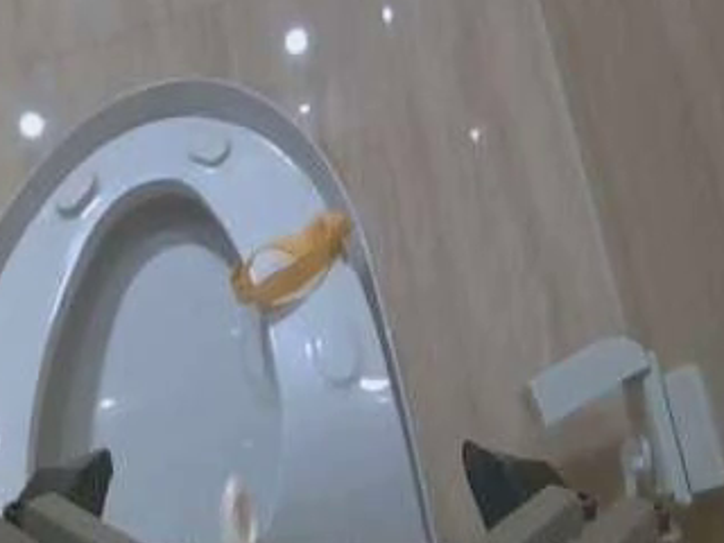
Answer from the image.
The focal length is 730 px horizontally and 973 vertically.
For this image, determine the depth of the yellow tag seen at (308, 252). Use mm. 565mm
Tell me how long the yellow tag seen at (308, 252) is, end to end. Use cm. 9.6cm
